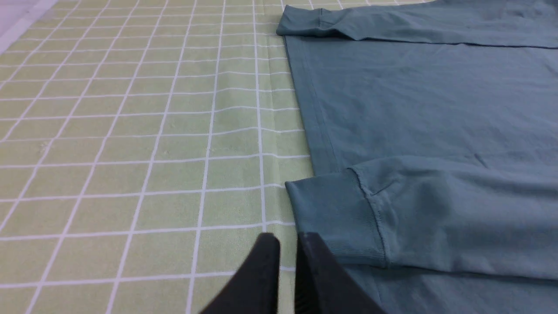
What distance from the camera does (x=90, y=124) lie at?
39.5 cm

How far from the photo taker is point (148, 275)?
261 millimetres

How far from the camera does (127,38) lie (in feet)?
1.842

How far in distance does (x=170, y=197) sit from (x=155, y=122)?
11.3 cm

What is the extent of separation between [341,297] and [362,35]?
1.651ft

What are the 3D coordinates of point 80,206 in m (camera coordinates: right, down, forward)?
(-0.156, 0.035, 0.308)

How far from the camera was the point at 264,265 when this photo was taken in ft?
0.304

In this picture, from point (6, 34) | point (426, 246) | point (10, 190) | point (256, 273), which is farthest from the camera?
point (6, 34)

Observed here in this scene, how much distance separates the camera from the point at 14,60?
0.508m

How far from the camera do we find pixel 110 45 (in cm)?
54.3

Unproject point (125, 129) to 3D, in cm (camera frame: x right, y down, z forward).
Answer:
(-15.2, -3.2, 38.8)

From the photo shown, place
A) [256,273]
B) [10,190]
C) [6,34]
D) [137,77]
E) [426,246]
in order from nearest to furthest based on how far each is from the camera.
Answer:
[256,273] < [426,246] < [10,190] < [137,77] < [6,34]

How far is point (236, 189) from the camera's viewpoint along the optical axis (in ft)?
1.057

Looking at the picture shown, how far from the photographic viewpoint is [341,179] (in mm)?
325

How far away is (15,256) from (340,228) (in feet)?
0.747

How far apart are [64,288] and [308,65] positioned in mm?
356

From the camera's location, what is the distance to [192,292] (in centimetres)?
25.1

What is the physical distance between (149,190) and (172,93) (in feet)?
0.517

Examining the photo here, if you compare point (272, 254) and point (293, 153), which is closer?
point (272, 254)

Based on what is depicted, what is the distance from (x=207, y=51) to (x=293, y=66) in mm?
124

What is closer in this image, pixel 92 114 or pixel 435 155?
pixel 435 155

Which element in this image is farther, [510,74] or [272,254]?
[510,74]

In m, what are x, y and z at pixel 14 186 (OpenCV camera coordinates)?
(-0.220, 0.020, 0.326)
